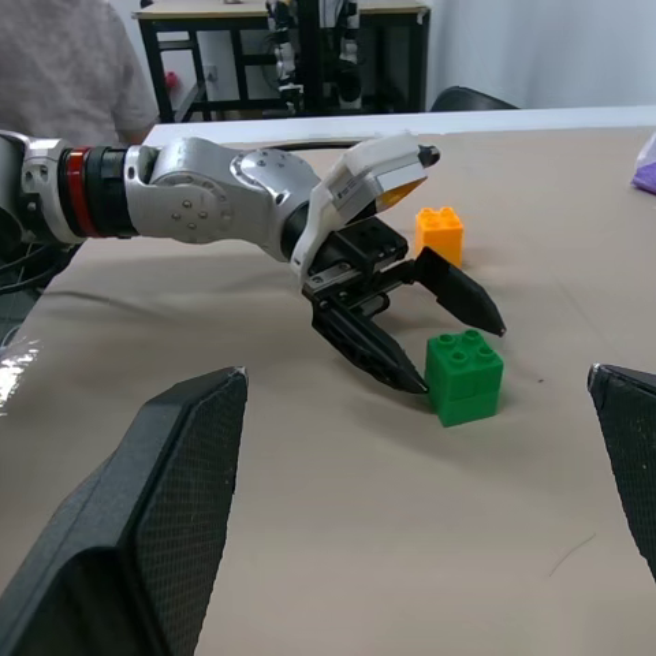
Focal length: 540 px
Of the green cube at (463, 377) and the orange-yellow cube at (439, 233), the lower depth value goes to the green cube.
The true width of the green cube at (463, 377) is 42 mm.
